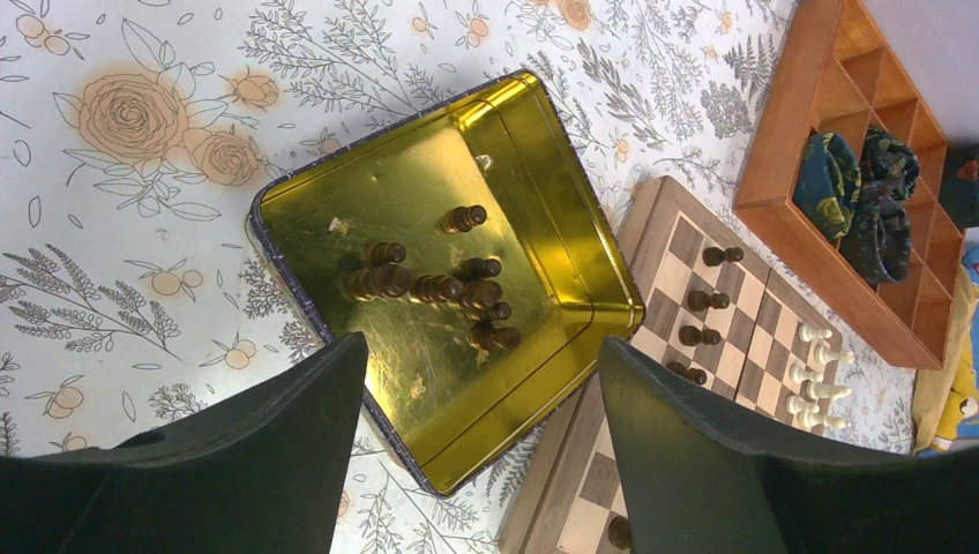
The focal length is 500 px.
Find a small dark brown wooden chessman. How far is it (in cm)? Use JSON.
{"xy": [732, 254], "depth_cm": 36.4}
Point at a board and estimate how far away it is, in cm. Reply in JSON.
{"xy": [671, 227], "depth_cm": 36.6}
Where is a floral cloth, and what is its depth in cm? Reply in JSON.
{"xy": [827, 185], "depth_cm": 39.7}
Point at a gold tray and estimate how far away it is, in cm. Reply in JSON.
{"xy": [457, 398], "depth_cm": 29.4}
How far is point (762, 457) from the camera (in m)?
0.062
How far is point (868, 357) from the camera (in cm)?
56.4
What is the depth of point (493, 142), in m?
0.305
